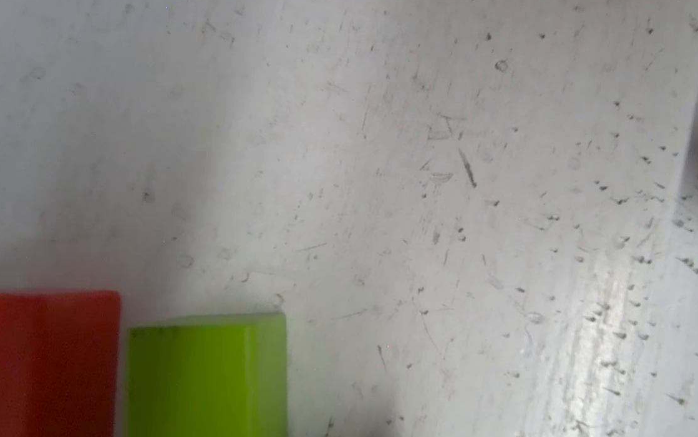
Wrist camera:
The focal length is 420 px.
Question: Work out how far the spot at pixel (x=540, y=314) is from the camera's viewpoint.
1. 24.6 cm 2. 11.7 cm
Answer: 2

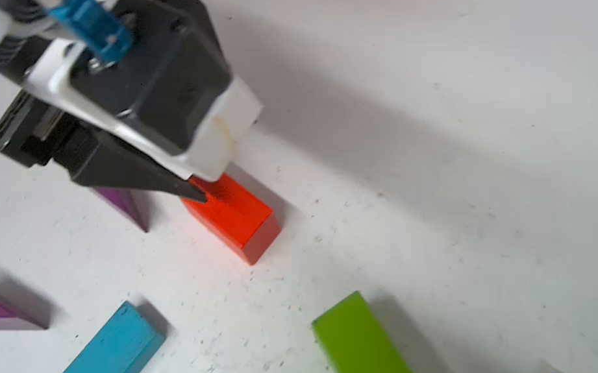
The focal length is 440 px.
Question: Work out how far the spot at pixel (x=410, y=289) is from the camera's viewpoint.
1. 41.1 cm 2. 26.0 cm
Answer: 2

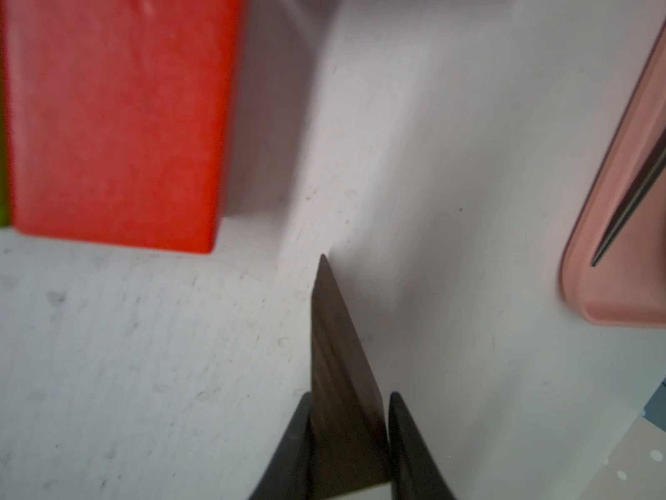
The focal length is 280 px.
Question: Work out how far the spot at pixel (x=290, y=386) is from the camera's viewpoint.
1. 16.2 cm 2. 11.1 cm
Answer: 2

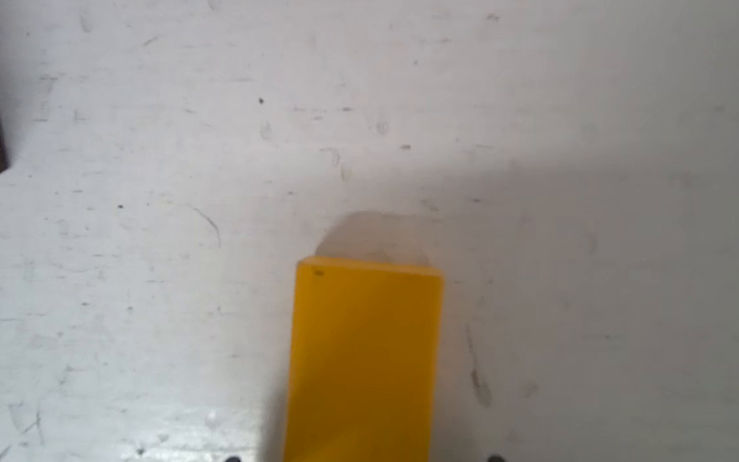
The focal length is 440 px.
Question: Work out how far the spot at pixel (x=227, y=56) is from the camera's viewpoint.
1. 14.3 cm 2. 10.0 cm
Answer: 2

